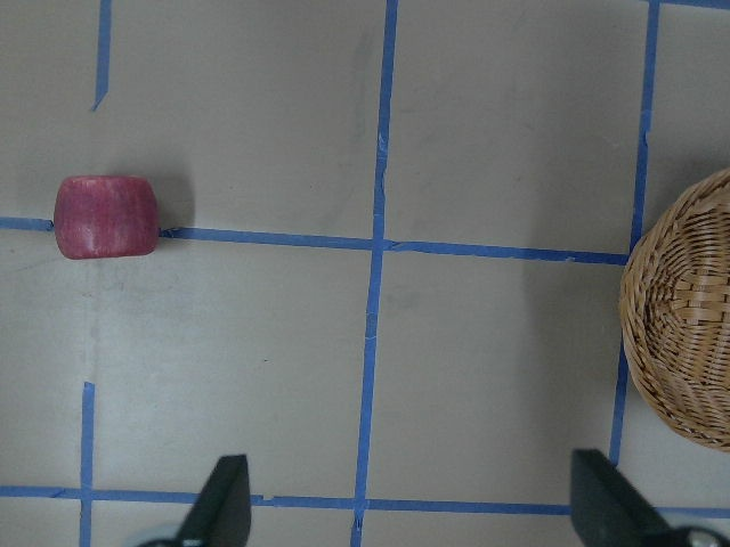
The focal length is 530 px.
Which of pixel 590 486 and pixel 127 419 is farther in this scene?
pixel 127 419

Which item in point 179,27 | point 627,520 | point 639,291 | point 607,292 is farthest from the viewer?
point 607,292

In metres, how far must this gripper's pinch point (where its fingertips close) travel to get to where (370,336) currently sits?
0.319

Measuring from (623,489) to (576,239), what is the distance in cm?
39.5

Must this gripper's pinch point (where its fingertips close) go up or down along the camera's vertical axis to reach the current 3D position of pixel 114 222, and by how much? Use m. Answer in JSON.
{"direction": "up", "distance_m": 0.096}

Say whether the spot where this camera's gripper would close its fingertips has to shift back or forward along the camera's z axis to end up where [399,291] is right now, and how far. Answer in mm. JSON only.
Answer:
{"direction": "forward", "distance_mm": 318}

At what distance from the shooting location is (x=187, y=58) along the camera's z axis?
1.491ft

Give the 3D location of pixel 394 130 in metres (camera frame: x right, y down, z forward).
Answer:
(0.024, -0.126, 0.469)

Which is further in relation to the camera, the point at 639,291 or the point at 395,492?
the point at 395,492

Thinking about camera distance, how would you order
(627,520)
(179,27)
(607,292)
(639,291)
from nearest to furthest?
(627,520) < (639,291) < (179,27) < (607,292)

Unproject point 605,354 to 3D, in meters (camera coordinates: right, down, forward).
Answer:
(0.221, 0.076, 0.493)

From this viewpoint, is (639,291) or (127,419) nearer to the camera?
(639,291)

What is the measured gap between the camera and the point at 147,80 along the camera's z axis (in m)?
0.454

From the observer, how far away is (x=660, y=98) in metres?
0.481

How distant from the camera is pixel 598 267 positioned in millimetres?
487

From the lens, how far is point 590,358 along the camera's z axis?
49.2 cm

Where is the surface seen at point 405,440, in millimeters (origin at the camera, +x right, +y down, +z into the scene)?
(35, 153, 487)

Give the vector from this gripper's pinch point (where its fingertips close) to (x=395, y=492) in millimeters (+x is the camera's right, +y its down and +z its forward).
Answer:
(14, 145, 329)

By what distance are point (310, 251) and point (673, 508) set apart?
1.395 ft

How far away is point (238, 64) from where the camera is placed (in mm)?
457

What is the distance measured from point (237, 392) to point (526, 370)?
264mm

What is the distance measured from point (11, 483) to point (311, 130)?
412mm

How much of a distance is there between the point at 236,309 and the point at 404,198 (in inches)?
7.03

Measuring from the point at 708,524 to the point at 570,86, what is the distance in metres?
0.440

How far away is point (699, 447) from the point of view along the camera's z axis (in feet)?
1.655

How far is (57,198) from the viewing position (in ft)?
1.328

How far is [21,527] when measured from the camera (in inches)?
18.59
